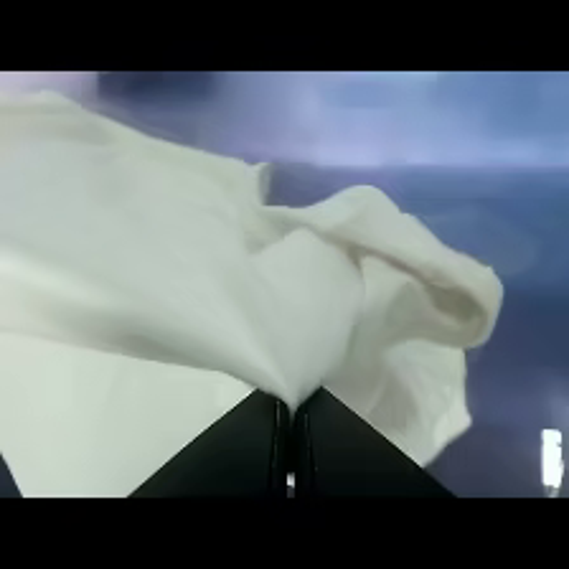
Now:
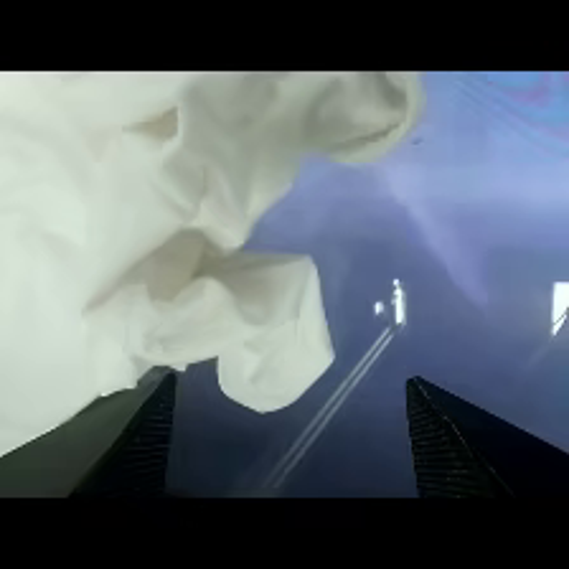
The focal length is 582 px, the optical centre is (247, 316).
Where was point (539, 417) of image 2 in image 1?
out of view
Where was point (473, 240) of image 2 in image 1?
out of view
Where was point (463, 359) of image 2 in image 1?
out of view
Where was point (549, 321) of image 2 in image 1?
out of view
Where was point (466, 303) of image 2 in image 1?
out of view
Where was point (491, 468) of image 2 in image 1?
on the gripper
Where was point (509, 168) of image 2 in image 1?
out of view
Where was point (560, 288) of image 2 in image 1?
out of view
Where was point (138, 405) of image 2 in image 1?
on the gripper
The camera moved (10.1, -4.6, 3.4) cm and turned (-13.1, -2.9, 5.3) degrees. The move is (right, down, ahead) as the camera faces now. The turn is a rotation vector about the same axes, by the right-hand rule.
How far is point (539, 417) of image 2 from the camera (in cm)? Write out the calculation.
Match in image 1: out of view, so can't triangulate
Estimated depth ≈ 25.1 cm
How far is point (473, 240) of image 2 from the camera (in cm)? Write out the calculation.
Match in image 1: out of view, so can't triangulate
Estimated depth ≈ 23.8 cm
